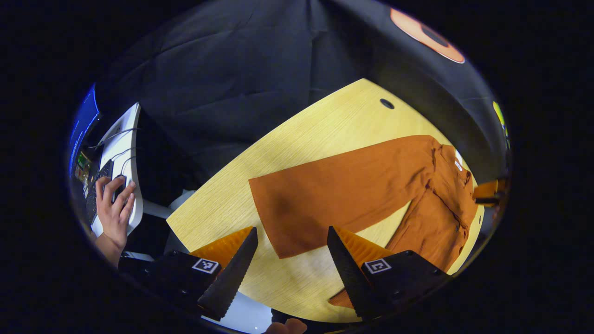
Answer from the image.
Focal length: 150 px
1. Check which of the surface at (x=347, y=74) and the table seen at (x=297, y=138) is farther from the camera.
the surface at (x=347, y=74)
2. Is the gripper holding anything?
No, its jaws are open with nothing gripped between them.
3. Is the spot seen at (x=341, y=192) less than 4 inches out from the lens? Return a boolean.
false
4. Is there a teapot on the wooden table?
No, there is no teapot on the table.
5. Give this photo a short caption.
Rust-brown garment on a wooden table
